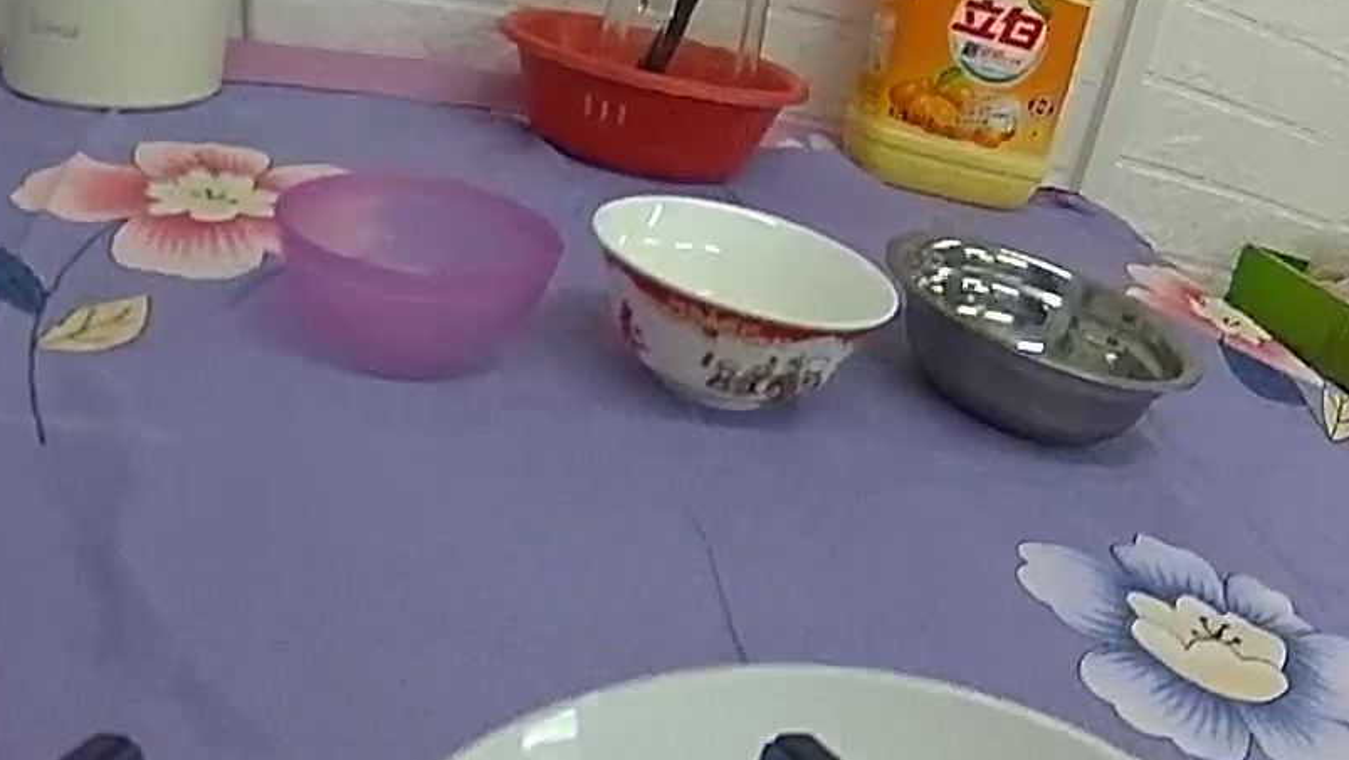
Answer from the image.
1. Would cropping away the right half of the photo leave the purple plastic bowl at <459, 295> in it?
yes
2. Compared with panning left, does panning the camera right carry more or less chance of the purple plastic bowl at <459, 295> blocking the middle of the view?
less
